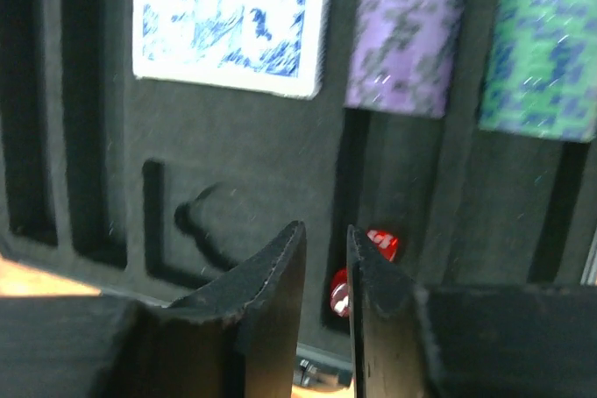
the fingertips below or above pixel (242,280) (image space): Above
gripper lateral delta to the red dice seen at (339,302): Right: 6 mm
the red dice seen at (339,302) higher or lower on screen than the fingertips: Lower
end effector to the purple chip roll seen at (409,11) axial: 45 mm
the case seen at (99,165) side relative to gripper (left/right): Left
